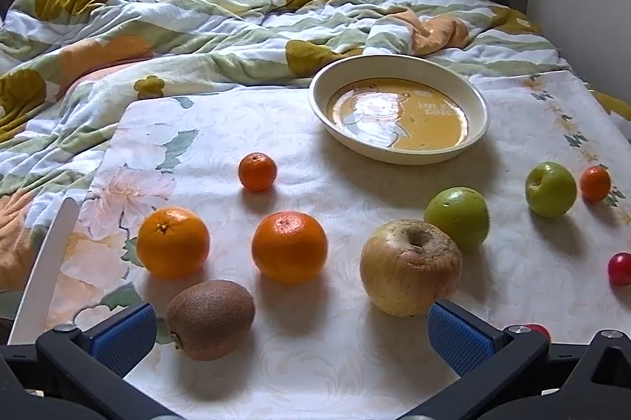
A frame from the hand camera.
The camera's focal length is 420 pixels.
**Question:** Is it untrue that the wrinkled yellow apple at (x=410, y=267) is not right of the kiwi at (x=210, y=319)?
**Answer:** yes

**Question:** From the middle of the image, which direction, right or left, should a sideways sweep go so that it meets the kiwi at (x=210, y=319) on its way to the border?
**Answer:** left

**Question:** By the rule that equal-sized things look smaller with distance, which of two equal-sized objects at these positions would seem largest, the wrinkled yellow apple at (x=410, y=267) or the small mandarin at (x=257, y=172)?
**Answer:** the wrinkled yellow apple

